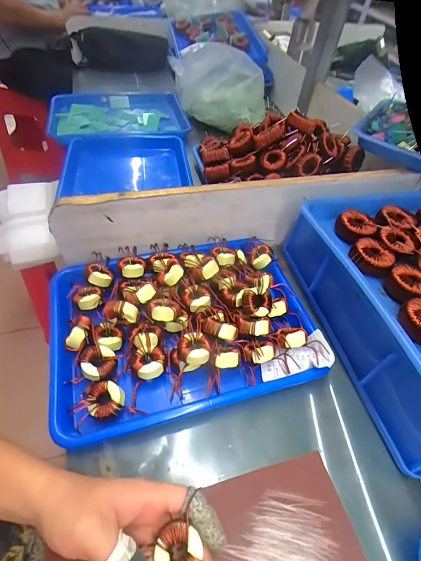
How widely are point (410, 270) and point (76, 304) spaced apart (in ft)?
1.379

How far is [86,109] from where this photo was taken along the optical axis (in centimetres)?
78.8

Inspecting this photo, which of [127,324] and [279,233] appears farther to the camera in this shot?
[279,233]

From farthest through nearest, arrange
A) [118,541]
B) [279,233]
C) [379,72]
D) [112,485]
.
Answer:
[379,72] > [279,233] > [112,485] > [118,541]

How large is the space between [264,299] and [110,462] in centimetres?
25.5

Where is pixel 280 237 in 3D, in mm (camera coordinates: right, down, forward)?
(119, -75, 536)

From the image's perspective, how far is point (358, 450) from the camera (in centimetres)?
35.2

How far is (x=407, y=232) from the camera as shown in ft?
1.345

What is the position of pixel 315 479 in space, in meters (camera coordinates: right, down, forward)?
(0.110, 0.209, 0.324)

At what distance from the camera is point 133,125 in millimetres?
783

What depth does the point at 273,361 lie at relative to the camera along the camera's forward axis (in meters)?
0.398

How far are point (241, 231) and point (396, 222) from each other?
0.705ft

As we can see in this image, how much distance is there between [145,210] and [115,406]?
251mm

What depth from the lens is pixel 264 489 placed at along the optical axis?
31.9cm

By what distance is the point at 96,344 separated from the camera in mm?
367

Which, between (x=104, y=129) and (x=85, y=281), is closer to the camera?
(x=85, y=281)

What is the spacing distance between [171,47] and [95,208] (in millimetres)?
768

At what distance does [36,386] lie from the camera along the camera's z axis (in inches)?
47.04

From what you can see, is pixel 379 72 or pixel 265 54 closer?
pixel 379 72

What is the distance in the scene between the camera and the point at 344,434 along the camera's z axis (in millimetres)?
349

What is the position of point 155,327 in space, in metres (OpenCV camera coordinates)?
(-0.071, 0.061, 0.401)

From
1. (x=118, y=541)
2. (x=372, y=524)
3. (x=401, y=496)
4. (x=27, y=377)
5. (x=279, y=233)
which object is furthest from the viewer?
(x=27, y=377)

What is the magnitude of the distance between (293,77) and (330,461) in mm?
914
